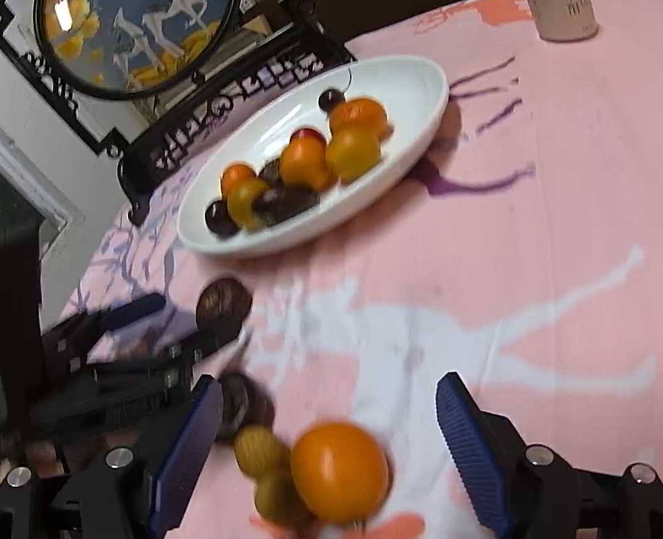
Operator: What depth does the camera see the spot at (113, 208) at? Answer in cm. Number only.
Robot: 130.8
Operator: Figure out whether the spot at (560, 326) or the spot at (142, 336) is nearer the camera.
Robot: spot at (560, 326)
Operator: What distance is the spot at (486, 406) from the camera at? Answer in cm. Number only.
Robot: 13.2
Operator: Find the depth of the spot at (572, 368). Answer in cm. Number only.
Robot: 12.1
